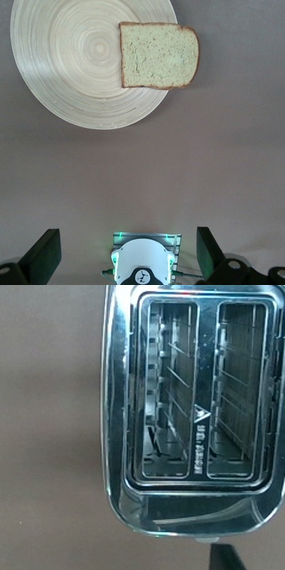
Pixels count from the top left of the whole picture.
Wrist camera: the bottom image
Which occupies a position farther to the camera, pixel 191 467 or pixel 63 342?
pixel 63 342

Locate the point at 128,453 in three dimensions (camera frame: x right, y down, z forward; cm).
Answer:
(-1.2, 2.0, 36.7)

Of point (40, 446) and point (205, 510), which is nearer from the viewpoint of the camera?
point (205, 510)

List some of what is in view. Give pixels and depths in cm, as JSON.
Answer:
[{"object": "chrome-topped toaster", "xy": [201, 380], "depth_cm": 35.5}]

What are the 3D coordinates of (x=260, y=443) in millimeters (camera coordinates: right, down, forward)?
(94, 12, 377)

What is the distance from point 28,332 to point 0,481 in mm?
185

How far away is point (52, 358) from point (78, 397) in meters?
0.06

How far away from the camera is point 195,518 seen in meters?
0.39

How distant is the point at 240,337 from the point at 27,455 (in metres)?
0.29

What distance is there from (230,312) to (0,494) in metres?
0.35

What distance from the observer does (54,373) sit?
1.715 feet

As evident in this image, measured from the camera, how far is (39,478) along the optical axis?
21.91 inches

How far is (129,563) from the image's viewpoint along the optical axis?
59.8 centimetres

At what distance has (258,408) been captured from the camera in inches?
14.65

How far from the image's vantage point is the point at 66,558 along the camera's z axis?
589mm

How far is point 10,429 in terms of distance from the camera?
1.759ft

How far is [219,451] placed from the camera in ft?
1.36

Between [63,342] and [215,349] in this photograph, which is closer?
[215,349]
